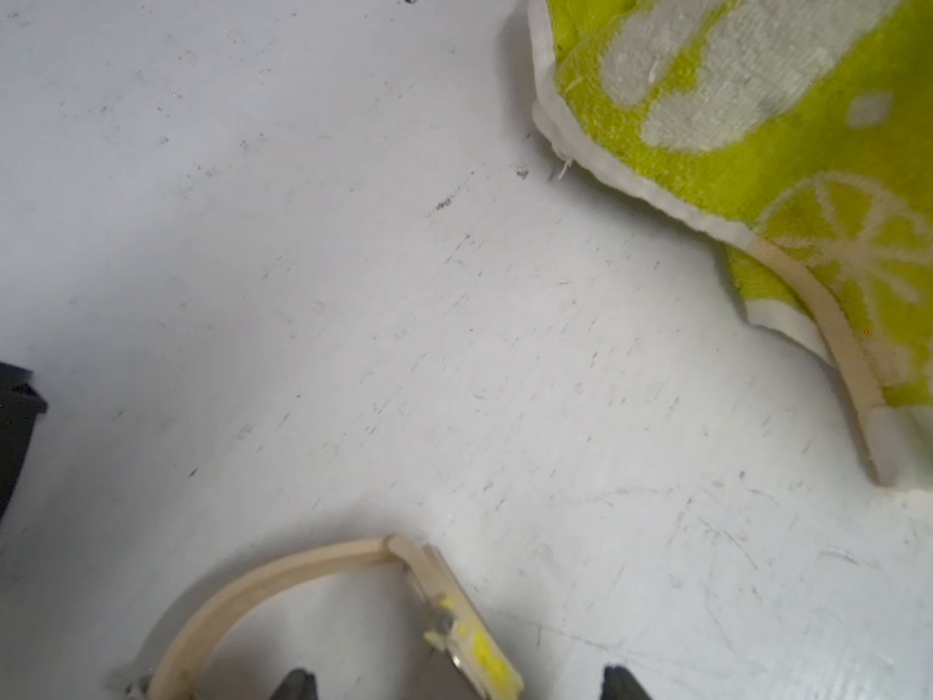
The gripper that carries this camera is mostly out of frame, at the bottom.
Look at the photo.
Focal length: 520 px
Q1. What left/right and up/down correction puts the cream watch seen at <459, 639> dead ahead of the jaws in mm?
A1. Right 1 mm, then up 14 mm

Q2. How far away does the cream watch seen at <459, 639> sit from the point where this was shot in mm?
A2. 88 mm

